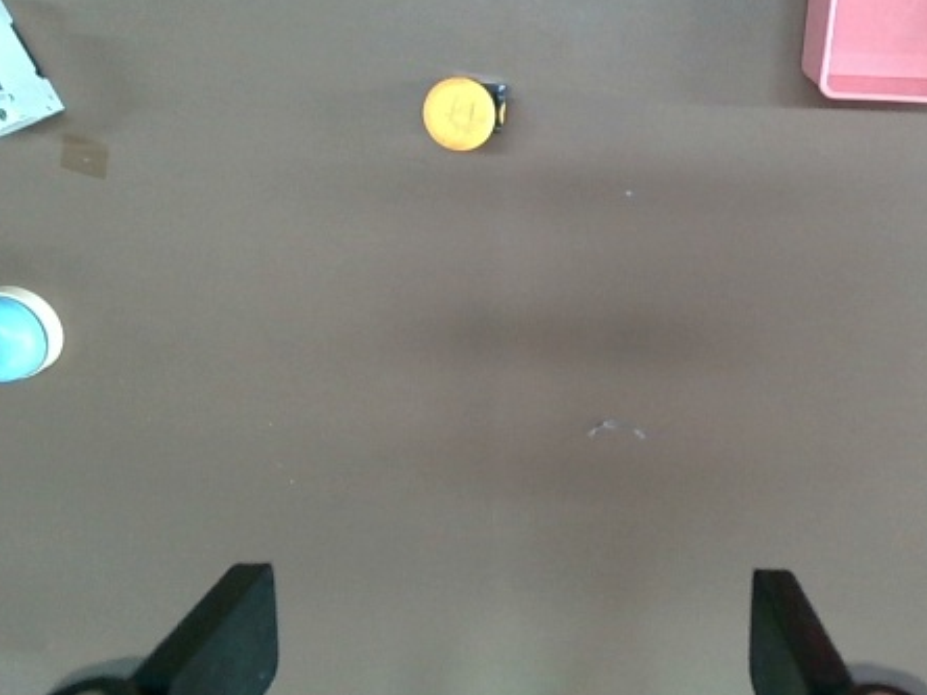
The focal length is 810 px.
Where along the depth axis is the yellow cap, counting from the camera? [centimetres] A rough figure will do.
43 cm.
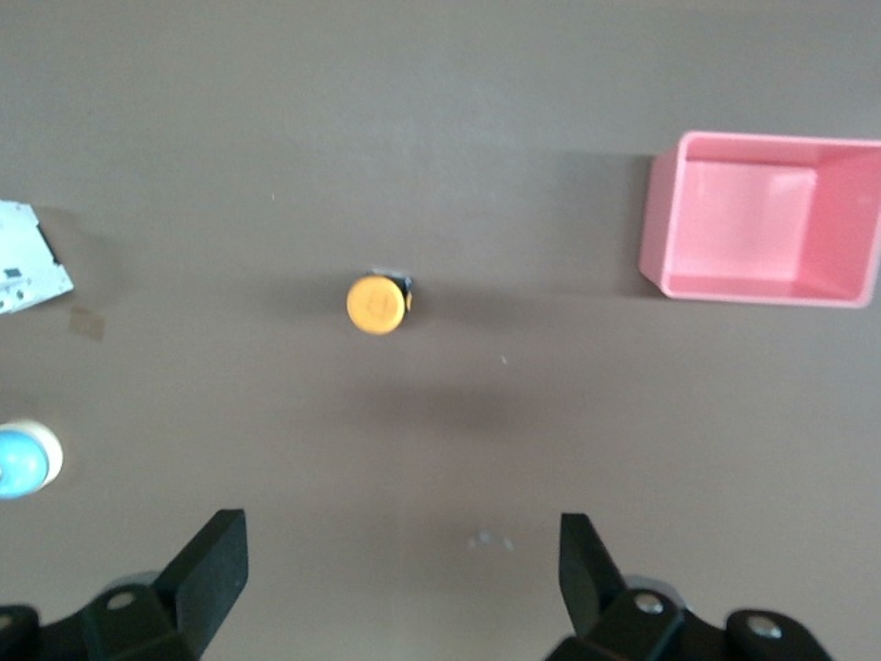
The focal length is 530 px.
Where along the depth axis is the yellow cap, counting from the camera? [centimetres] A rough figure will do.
36 cm.
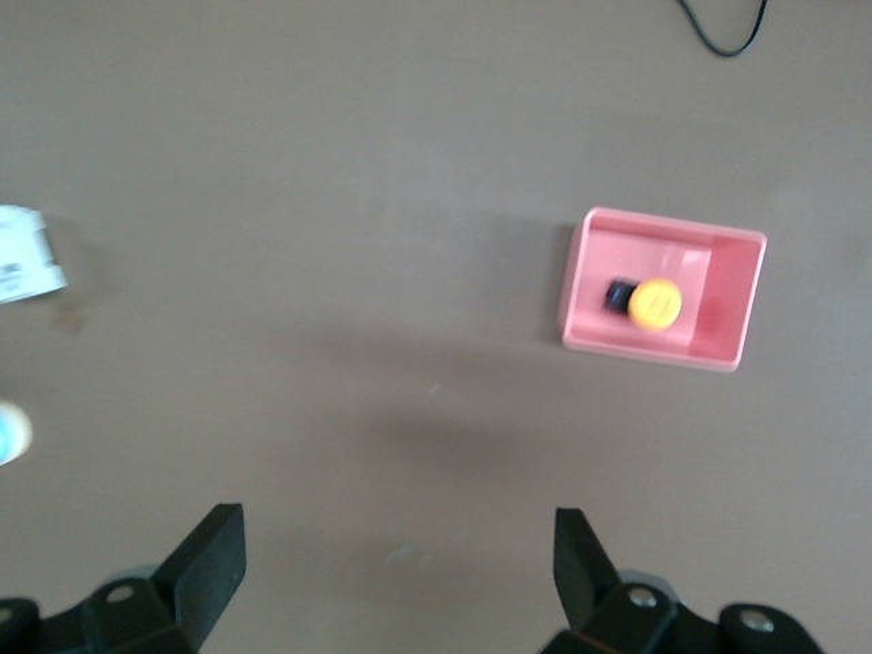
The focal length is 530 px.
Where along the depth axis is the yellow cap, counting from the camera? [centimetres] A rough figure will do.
41 cm.
